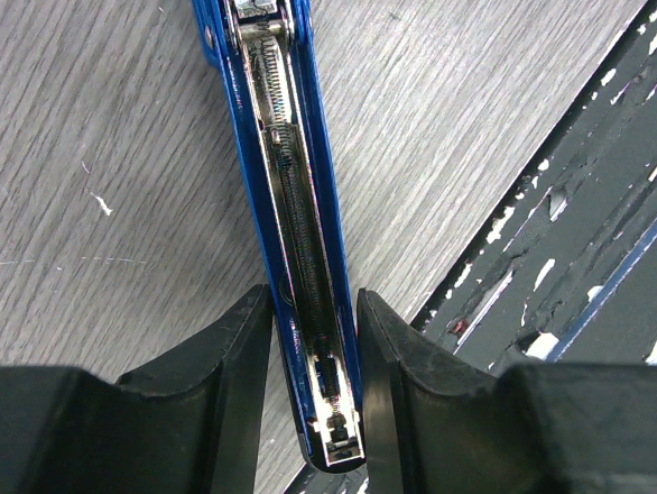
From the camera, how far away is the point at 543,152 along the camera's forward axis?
0.159 meters

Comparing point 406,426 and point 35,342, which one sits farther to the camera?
point 35,342

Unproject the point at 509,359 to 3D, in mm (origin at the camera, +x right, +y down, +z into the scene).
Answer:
(76, 47, 185)

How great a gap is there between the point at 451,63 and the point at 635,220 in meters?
0.102

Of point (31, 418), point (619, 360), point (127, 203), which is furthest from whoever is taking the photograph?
point (619, 360)

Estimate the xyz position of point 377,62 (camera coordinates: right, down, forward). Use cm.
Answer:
(1.5, -5.8, 13.8)

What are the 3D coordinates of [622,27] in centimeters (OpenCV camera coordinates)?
(10.1, -7.5, 15.0)

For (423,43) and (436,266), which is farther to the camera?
(436,266)

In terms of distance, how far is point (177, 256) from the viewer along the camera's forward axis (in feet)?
0.474

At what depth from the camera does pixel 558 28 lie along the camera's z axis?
146mm

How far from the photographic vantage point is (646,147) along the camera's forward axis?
6.57 inches

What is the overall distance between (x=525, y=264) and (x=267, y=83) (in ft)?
0.397

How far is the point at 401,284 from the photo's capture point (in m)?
0.164

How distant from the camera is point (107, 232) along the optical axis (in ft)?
0.451

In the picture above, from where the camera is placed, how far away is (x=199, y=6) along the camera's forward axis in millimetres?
111

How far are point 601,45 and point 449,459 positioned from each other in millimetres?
157

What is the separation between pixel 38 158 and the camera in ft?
0.416

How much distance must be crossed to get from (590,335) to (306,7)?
172 millimetres

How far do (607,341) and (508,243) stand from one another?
0.070 meters

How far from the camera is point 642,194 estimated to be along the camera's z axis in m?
0.173

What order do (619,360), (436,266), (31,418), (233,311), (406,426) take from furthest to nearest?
1. (619,360)
2. (436,266)
3. (233,311)
4. (406,426)
5. (31,418)
